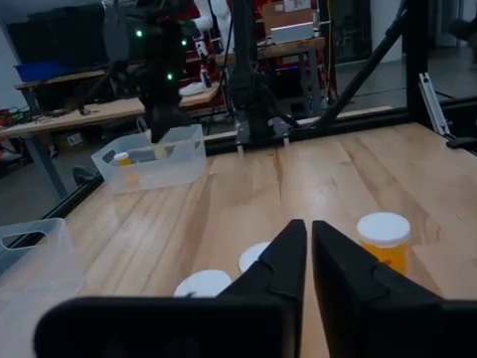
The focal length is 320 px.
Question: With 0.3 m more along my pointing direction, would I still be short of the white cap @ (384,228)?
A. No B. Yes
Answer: A

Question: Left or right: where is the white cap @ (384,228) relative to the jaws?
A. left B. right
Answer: B

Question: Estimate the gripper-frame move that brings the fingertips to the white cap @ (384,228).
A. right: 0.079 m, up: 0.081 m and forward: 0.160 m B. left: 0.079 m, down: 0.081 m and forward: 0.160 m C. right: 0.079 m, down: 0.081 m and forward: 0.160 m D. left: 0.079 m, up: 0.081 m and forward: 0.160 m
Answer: C

